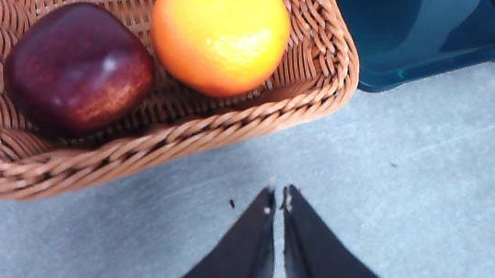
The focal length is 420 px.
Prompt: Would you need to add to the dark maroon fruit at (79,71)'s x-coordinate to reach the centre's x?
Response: Yes.

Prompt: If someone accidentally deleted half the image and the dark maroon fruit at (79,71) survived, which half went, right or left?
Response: Right.

